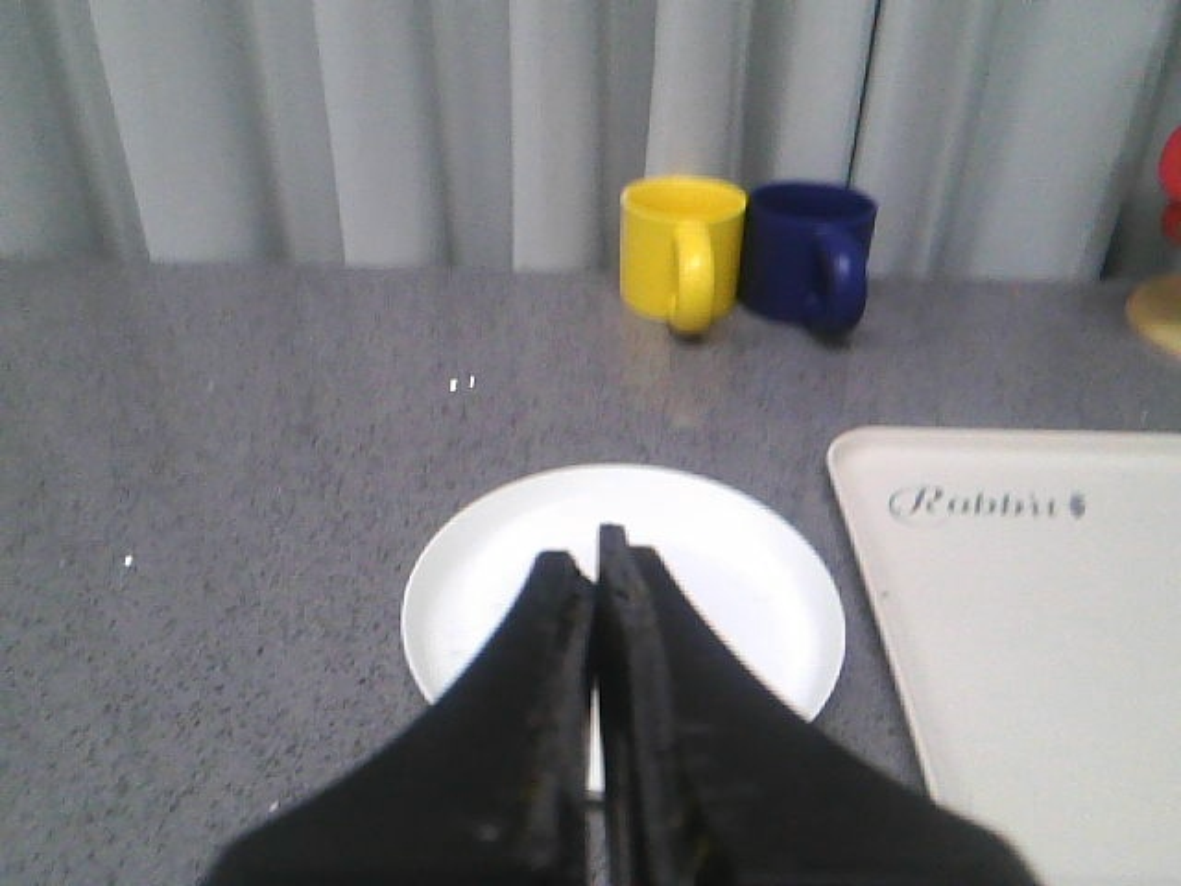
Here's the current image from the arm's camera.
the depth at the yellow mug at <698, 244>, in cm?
60.0 cm.

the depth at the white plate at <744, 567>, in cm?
42.9 cm.

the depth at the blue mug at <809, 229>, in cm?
60.3 cm.

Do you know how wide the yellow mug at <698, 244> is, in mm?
84 mm.

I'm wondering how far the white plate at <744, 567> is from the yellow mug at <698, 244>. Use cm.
25.1 cm.

